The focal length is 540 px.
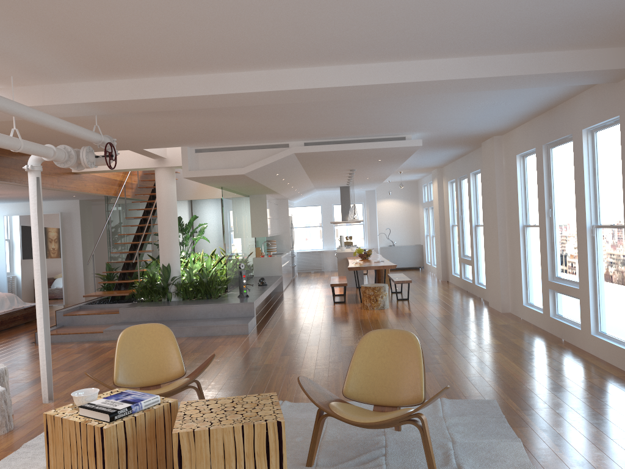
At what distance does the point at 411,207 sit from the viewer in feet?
55.5

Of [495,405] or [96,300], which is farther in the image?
[96,300]

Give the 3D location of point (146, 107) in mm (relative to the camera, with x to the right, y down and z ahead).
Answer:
(-1501, -1143, 4886)

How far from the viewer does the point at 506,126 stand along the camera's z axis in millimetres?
7384

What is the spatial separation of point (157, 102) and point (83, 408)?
276 centimetres

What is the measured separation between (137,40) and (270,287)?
274 inches

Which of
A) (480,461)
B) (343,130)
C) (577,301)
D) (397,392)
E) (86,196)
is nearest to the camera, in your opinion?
(480,461)

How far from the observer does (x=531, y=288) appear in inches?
297

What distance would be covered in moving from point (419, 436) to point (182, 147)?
5.46m

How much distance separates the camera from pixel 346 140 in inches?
307

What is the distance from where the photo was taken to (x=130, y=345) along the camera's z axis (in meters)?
4.37

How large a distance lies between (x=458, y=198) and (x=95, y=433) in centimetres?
976

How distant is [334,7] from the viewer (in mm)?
3273

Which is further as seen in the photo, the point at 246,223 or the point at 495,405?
the point at 246,223

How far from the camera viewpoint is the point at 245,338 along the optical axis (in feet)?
24.2

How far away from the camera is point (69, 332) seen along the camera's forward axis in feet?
25.6

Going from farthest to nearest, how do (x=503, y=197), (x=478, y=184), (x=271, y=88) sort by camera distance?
1. (x=478, y=184)
2. (x=503, y=197)
3. (x=271, y=88)

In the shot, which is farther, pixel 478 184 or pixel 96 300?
pixel 478 184

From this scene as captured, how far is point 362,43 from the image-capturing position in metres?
3.96

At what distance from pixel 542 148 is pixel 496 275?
2488 millimetres

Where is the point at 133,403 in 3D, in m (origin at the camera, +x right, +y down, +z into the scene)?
(-0.97, 0.92, 2.96)

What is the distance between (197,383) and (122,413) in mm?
1253

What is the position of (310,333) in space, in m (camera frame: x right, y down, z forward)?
(-0.03, 1.37, 7.47)
